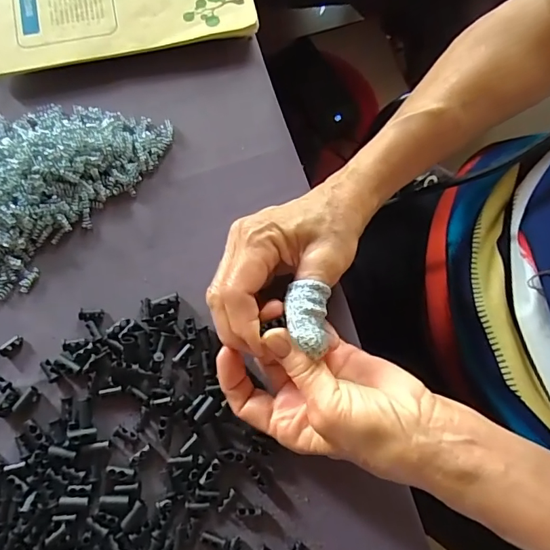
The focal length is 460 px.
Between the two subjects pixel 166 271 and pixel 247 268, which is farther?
pixel 166 271

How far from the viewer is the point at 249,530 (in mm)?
294

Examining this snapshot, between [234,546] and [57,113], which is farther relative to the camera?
[57,113]

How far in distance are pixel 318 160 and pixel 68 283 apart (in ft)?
1.660

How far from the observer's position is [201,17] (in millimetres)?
345

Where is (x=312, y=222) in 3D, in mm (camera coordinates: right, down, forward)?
(20, -32, 268)

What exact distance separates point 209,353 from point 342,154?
0.549 m

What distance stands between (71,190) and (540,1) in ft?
1.135

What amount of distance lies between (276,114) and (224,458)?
0.804ft

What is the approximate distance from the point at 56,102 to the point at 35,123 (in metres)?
0.028

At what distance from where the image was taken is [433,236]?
0.405 m

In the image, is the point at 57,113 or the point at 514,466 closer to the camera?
the point at 514,466

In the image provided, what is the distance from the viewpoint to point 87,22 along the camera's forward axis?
0.339 m

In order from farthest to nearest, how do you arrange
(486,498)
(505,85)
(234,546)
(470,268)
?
(470,268) > (505,85) > (234,546) > (486,498)

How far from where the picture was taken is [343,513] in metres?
0.302

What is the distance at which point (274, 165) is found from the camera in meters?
0.338

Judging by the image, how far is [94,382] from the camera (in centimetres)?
29.6

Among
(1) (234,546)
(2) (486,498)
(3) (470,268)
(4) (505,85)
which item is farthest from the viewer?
(3) (470,268)

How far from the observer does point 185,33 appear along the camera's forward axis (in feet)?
1.130

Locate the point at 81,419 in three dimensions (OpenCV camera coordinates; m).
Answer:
(-0.128, 0.093, 0.294)

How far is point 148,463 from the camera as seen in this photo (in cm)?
29.5

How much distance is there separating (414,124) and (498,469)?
0.679 ft

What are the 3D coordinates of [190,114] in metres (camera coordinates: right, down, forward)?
(-0.068, -0.126, 0.347)
